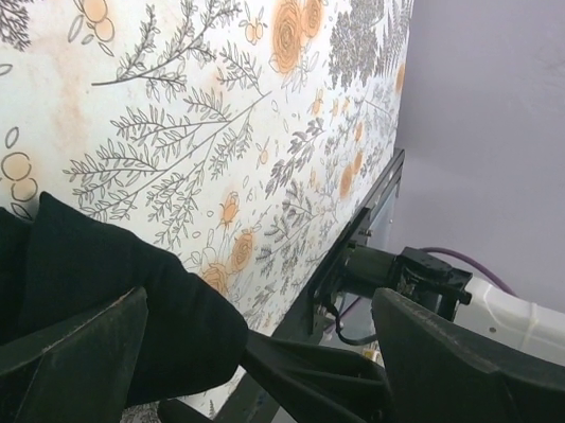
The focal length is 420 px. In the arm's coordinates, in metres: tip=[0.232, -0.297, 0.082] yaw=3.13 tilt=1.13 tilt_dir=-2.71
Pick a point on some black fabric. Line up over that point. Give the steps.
Black fabric: at (18, 279)
Where the gripper would land: (189, 275)
Error right in the picture ≈ -0.045 m
Error up in the picture ≈ 0.012 m
Picture right, in the arm's axes = (cos(yaw), sin(yaw)) = (cos(3.13), sin(3.13)) = (-1.000, 0.012)
Picture up, in the arm's axes = (-sin(yaw), cos(yaw)) = (-0.012, -1.000)
Move = error right · picture right + error up · picture up = -0.045 · (-1.000, 0.012) + 0.012 · (-0.012, -1.000) = (0.045, -0.013) m
New position = tip + move = (0.232, -0.297) + (0.045, -0.013) = (0.277, -0.310) m
Distance to move = √(0.045² + (-0.013)²) = 0.047 m
Lined up before the move (within 0.02 m)? 0.047 ≥ 0.02, so no
